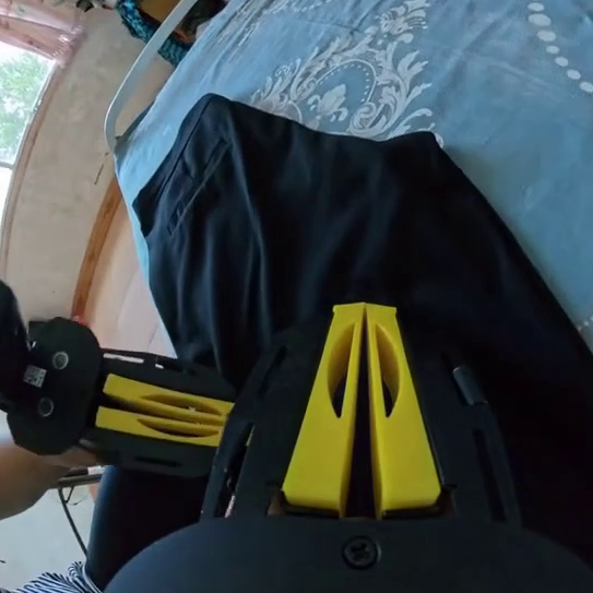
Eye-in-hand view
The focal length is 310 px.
**Question:** Taking depth into account, what's the distance between the pants seen at <347, 253> and the spot at <371, 235> in inches?
**Answer:** 0.9

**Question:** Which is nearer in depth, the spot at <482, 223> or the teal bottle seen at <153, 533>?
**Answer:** Not in frame.

**Question:** is the spot at <329, 137> further away than 20 inches from cam
**Answer:** Nope.

**Question:** Estimate the distance from the camera to the spot at <460, 289>. Report lengths in inches.
**Answer:** 6.7

